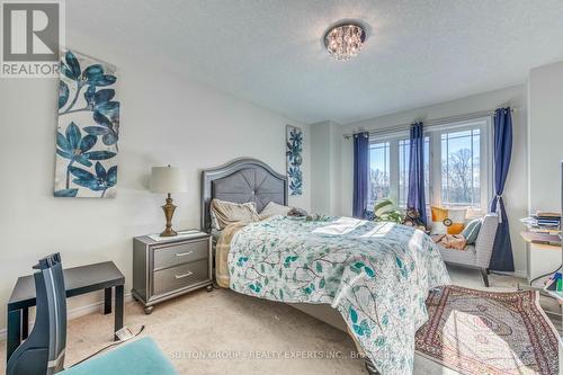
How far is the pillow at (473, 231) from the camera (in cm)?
308.2
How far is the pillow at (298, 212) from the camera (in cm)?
339.6
